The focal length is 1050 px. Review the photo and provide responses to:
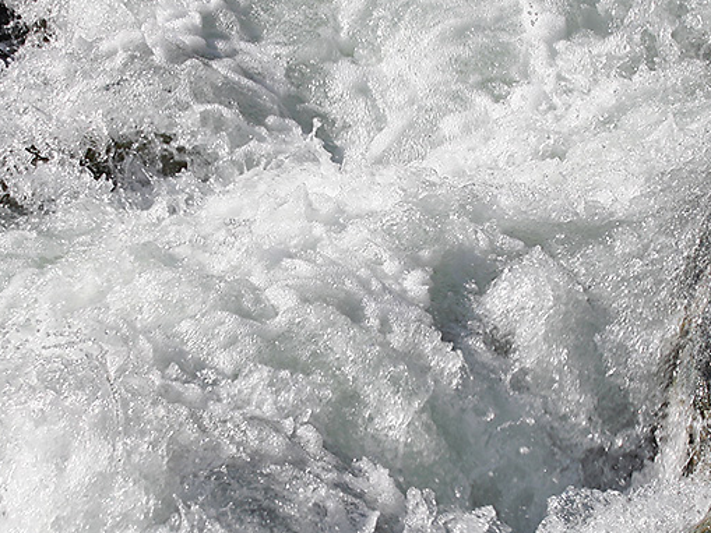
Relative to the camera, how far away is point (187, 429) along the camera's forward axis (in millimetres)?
3369

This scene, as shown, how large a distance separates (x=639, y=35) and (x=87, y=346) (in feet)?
13.0

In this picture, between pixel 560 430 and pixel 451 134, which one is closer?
pixel 560 430

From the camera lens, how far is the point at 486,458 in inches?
142

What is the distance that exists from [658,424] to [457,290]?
35.5 inches

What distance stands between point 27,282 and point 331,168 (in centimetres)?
176

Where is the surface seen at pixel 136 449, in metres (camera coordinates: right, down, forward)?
(-0.69, 0.58, 3.23)

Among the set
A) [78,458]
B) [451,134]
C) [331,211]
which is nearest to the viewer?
[78,458]

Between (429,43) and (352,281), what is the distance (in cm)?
248

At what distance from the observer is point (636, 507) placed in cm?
348

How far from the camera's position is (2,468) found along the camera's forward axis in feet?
10.4

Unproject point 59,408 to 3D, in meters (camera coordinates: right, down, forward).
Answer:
(-0.96, 0.46, 3.31)

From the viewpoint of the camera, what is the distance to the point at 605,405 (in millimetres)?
3774

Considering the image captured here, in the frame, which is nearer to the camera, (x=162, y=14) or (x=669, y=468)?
(x=669, y=468)

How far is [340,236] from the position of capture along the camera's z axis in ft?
14.1

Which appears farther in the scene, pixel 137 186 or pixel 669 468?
pixel 137 186

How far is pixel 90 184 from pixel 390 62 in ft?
6.51

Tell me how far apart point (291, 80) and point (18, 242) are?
210cm

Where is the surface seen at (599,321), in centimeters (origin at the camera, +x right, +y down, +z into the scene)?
(90, 21, 394)

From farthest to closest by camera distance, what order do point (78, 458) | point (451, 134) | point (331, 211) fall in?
point (451, 134), point (331, 211), point (78, 458)

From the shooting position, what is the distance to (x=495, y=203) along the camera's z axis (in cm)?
449

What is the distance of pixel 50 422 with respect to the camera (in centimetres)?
327

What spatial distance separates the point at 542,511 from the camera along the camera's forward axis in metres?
3.52
